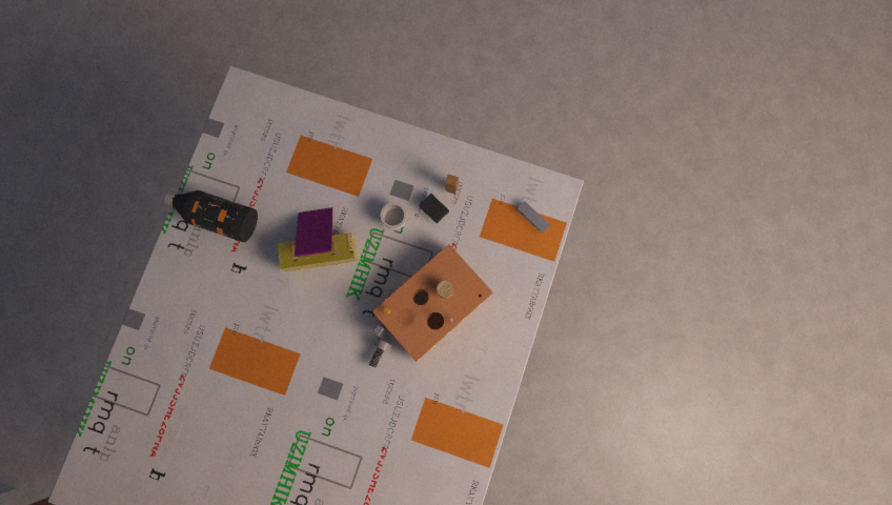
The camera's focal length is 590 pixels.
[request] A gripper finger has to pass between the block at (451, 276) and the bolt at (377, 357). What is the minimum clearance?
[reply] ~14 mm.
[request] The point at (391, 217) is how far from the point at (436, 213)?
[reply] ~83 mm.
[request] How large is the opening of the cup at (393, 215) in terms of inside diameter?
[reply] ~38 mm.
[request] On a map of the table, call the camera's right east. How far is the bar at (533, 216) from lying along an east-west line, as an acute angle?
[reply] ~44 degrees.
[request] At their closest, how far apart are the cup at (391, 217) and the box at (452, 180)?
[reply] ~84 mm.
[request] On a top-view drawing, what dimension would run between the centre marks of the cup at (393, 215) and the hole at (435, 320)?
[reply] ~206 mm.
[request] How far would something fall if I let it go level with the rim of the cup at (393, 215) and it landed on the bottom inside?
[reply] ~25 mm.
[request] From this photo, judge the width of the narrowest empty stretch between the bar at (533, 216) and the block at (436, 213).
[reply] ~126 mm.
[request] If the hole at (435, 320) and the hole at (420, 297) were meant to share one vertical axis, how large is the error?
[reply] ~49 mm.
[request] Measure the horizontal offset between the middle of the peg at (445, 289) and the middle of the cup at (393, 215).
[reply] ~166 mm.
